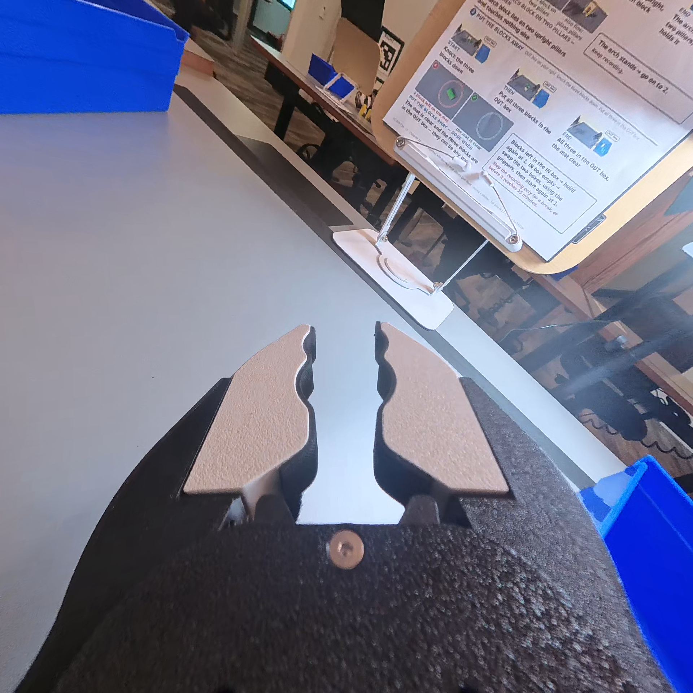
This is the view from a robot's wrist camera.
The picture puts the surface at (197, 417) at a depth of 8cm.
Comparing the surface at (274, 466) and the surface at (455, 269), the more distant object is the surface at (455, 269).
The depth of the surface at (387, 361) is 10cm.
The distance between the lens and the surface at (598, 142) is 32cm.
